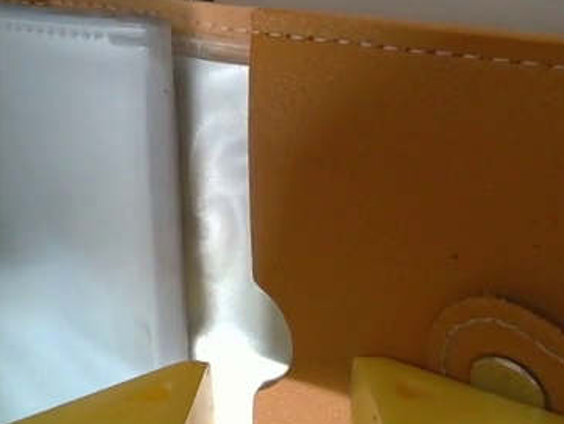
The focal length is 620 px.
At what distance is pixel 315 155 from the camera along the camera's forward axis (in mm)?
80

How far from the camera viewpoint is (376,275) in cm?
8.2

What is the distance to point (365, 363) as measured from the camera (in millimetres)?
87

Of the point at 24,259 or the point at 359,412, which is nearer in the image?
the point at 359,412

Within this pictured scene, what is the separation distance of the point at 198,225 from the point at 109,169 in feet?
0.054

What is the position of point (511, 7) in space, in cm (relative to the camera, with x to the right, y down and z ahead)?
(2.6, -2.3, 6.8)

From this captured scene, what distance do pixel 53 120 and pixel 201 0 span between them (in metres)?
0.032

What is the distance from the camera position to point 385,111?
0.073m

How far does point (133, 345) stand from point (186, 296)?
0.013m

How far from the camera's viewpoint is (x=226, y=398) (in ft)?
0.366

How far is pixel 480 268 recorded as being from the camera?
74 millimetres

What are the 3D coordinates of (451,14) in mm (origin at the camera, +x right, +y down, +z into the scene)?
(20, -23, 71)

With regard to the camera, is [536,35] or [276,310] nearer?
[536,35]

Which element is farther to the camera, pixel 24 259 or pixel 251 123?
pixel 24 259

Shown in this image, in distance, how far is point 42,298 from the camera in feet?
0.381

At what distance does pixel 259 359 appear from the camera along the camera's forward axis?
103 mm

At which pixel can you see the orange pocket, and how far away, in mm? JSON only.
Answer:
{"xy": [489, 189], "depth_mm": 70}

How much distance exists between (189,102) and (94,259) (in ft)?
0.110
